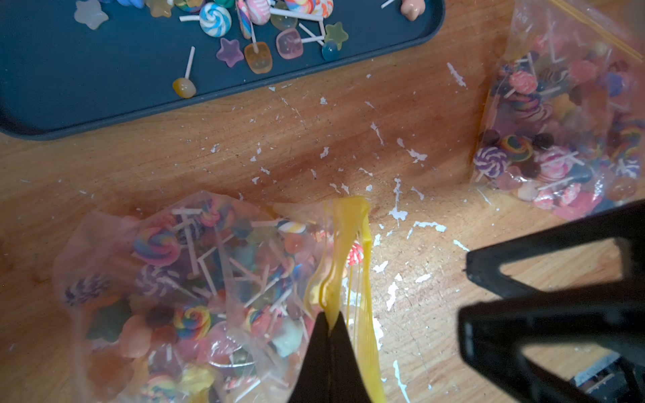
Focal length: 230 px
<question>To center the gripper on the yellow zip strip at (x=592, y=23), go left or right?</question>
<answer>right</answer>
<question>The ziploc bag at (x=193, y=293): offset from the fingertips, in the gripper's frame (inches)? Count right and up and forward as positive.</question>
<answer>[-3.6, -1.6, 1.9]</answer>
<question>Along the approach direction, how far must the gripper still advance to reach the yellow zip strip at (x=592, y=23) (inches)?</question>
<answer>8.3</answer>
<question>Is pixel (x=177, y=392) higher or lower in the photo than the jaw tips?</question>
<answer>Lower</answer>
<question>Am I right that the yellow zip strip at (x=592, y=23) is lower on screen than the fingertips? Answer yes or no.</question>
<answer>No</answer>
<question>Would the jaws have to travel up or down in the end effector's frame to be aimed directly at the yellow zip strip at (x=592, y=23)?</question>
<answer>up</answer>
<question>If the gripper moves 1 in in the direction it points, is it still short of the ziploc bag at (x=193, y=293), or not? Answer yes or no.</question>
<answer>Yes</answer>
